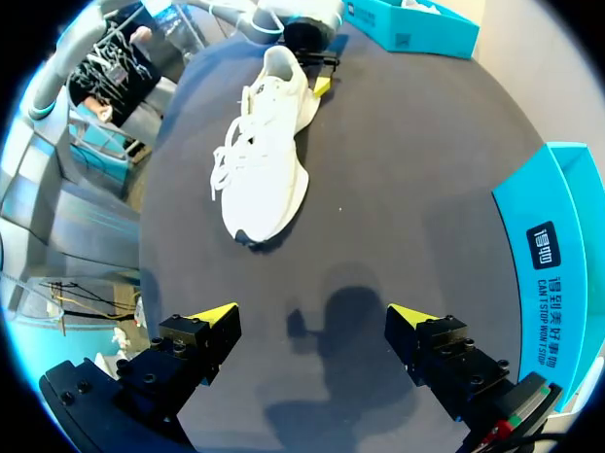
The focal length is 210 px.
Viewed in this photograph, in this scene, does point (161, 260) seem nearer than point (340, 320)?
No

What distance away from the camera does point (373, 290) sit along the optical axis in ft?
0.724

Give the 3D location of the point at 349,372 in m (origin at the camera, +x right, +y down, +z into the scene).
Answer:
(0.055, 0.178, 0.198)

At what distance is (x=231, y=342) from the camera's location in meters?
0.089

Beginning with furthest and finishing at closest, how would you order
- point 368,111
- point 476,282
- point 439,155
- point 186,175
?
point 186,175 → point 368,111 → point 439,155 → point 476,282

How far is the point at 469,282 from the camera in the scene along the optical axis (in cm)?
19.1

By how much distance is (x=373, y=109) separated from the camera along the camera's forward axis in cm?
28.8

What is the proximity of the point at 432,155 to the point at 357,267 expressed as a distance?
20.2 cm

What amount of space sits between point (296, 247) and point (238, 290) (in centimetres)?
9.8

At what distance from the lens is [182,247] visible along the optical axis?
11.71 inches

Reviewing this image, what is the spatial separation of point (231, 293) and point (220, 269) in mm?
37

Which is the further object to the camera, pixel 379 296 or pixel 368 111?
pixel 368 111

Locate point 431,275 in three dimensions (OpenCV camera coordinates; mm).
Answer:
(156, 59, 208)

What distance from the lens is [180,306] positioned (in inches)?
10.68

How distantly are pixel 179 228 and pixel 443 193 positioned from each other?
414 millimetres

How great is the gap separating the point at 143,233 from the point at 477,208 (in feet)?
1.950

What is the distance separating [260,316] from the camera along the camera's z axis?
0.242 meters

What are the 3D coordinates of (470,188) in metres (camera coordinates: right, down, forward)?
(0.242, -0.059, 0.220)

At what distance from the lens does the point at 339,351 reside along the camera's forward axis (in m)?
0.209

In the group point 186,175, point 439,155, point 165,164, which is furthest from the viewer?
point 165,164

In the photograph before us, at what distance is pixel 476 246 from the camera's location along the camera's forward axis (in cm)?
19.9

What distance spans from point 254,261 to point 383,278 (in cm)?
16.5

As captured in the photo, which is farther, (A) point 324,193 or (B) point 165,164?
(B) point 165,164
